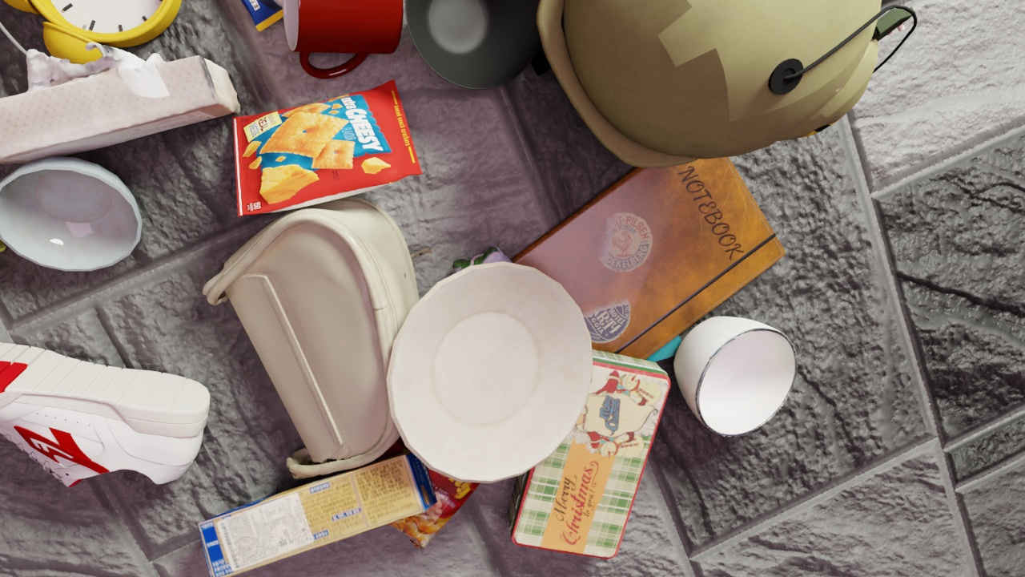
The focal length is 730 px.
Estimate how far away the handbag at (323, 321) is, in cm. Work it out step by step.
Endpoints: (275, 219), (387, 450)
True size ~ 23.1 cm
Apparent size = sqrt((387 - 275)**2 + (450 - 219)**2) = 257 px
Distance = focal length * true size / apparent size = 730 * 23.1 / 257 = 65.6 cm
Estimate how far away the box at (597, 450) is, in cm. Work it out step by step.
Endpoints: (619, 354), (556, 551)
True size ~ 20.2 cm
Apparent size = sqrt((619 - 556)**2 + (551 - 354)**2) = 207 px
Distance = focal length * true size / apparent size = 730 * 20.2 / 207 = 71.2 cm
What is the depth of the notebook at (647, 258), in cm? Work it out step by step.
Endpoints: (580, 308), (746, 185)
True size ~ 20.3 cm
Apparent size = sqrt((746 - 580)**2 + (308 - 185)**2) = 207 px
Distance = focal length * true size / apparent size = 730 * 20.3 / 207 = 71.6 cm
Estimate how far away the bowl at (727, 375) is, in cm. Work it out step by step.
Endpoints: (673, 367), (796, 367)
True size ~ 12.0 cm
Apparent size = 796 - 673 = 123 px
Distance = focal length * true size / apparent size = 730 * 12.0 / 123 = 71.2 cm
